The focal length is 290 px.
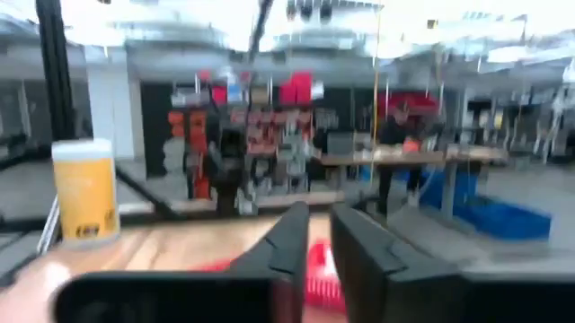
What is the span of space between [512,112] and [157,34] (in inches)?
222.47

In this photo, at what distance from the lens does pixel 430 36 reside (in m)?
4.489

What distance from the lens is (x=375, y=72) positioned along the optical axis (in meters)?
4.525

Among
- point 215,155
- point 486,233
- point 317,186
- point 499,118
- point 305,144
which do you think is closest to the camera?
point 215,155

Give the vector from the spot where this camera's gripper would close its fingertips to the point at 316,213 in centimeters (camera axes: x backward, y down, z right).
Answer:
(-68.4, 12.0, 6.4)

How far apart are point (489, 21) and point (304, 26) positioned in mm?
2835

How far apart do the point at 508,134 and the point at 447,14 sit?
2226 mm

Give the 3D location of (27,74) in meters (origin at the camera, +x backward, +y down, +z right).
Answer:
(-3.827, -1.177, -3.488)

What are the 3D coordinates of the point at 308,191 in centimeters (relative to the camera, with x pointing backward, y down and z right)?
(-243.2, 24.5, 16.1)

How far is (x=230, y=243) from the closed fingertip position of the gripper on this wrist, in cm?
54.6

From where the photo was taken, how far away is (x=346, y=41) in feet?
14.353

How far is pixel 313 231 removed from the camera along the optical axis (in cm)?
68.4

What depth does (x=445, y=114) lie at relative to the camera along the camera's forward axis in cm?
479.6

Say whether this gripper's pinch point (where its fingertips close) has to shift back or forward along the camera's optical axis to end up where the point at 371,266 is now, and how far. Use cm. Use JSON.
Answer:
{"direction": "back", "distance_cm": 4.4}

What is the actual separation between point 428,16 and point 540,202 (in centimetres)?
291.5

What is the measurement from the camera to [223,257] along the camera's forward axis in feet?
1.814

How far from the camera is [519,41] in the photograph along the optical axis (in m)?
4.442

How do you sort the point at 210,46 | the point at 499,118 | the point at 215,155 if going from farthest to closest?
the point at 499,118
the point at 210,46
the point at 215,155

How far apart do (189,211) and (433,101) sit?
473.5cm

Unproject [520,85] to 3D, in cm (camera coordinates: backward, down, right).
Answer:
(-460.4, -123.0, 370.7)

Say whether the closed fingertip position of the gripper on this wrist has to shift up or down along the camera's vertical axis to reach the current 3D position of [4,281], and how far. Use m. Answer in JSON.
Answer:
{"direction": "down", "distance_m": 0.170}

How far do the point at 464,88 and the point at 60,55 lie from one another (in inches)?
211.30

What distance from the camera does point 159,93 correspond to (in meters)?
3.426

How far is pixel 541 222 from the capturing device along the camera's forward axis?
2527 millimetres

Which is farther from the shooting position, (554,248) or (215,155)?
(554,248)

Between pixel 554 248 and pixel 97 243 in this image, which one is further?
pixel 554 248
